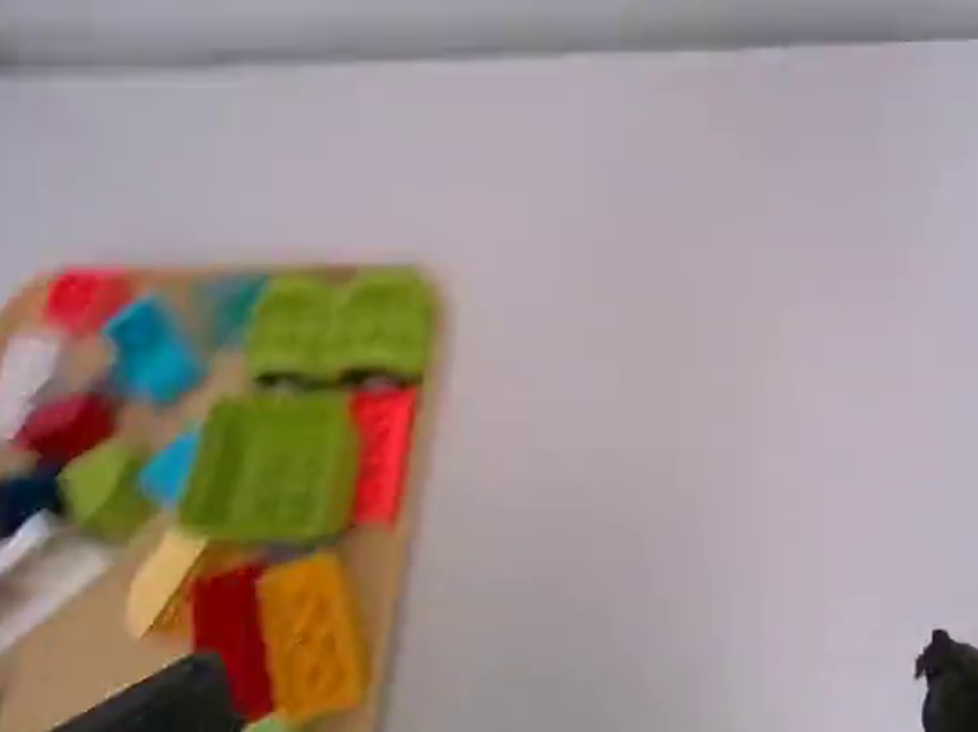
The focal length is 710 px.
If the fingertips moved straight toward the pale yellow block at (166, 570) and could travel 0.6 m, would they fall short of it?
[A] Yes
[B] No
-> [B]
For lining up with the yellow studded block at (303, 594), which lateral direction is correct for the gripper?
[A] right
[B] left
-> [B]
